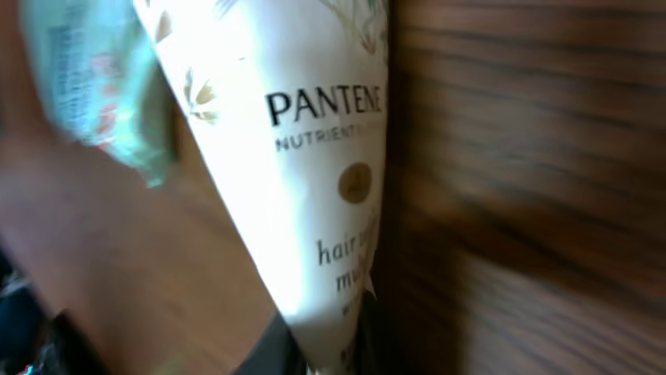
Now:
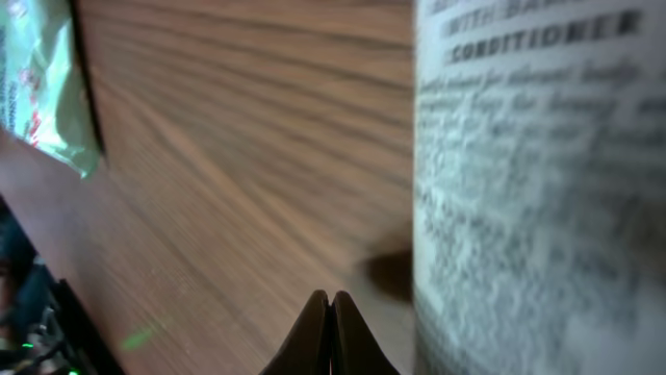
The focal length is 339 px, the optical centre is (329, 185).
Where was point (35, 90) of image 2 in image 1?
[118, 78]
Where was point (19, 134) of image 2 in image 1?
[83, 133]
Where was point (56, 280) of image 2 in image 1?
[54, 312]
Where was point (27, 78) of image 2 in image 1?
[109, 65]
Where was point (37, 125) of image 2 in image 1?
[110, 122]
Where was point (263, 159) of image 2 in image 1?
[496, 147]
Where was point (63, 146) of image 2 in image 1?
[141, 147]
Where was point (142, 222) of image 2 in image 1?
[227, 240]
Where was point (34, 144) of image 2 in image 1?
[102, 145]
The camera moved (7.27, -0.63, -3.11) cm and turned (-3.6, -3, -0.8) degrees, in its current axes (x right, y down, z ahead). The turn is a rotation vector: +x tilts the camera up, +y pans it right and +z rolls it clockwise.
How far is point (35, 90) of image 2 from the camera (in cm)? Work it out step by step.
In image 1: (118, 78)
Lens distortion: small
With the camera's turn undone = (118, 78) rotated by (3.6, 3, 0.8) degrees = (139, 55)
Disparity in x = 139 - 35 = 104 px
Pixels from centre = 139 - 329 = -190 px
Depth = (focal length × move right - pixels from centre × move ahead) / disparity = (339 × 7.27 - (-190) × (-3.11)) / 104 = (2464.53 - 590.9) / 104 = 1873.63 / 104 = 18.0 cm
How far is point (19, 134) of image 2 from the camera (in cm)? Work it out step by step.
In image 1: (83, 133)
Lens distortion: small
With the camera's turn undone = (83, 133) rotated by (3.6, 3, 0.8) degrees = (107, 110)
Disparity in x = 107 - 19 = 88 px
Pixels from centre = 107 - 329 = -222 px
Depth = (focal length × move right - pixels from centre × move ahead) / disparity = (339 × 7.27 - (-222) × (-3.11)) / 88 = (2464.53 - 690.42) / 88 = 1774.11 / 88 = 20.2 cm
